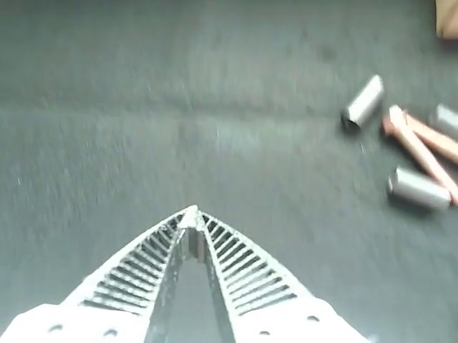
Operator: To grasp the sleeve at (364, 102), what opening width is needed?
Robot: 1.8 centimeters
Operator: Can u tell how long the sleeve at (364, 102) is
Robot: 4.5 centimeters
